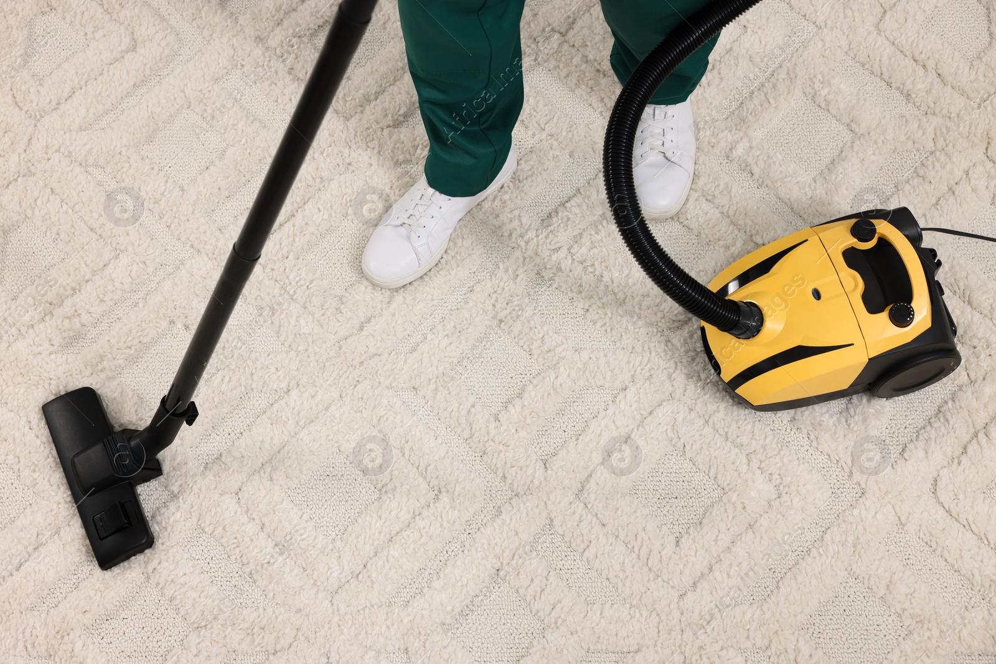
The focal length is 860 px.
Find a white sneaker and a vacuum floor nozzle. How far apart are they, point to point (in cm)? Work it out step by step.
White sneaker: at (418, 231), depth: about 133.2 cm
Vacuum floor nozzle: at (109, 501), depth: about 120.0 cm
Offset in the image plane: about 57.7 cm
Depth offset = 133.2 - 120.0 = 13.2 cm
Distance = sqrt(offset in the image plane^2 + depth offset^2) = sqrt(57.7^2 + 13.2^2) = 59.2 cm
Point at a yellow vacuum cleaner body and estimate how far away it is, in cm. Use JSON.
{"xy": [836, 313], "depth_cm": 113.7}
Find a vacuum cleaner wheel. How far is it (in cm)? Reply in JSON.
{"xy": [916, 373], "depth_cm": 121.6}
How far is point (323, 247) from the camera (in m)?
1.372
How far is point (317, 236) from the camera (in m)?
1.376
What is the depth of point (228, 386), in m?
1.299
